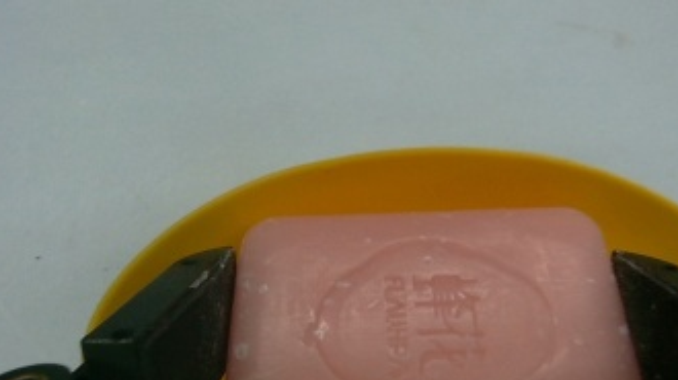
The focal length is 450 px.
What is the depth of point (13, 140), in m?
0.169
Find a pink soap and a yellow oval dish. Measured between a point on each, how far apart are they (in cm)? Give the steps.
Pink soap: pixel (432, 362), depth ≈ 7.0 cm
Yellow oval dish: pixel (416, 179), depth ≈ 10.1 cm
Gap in the image plane ≈ 3.3 cm
Depth gap = 10.1 - 7.0 = 3.1 cm
Distance = √(gap in the image plane² + depth gap²) = √(3.3² + 3.1²) = 4.5 cm
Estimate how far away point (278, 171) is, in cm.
16.3
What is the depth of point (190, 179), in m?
0.161
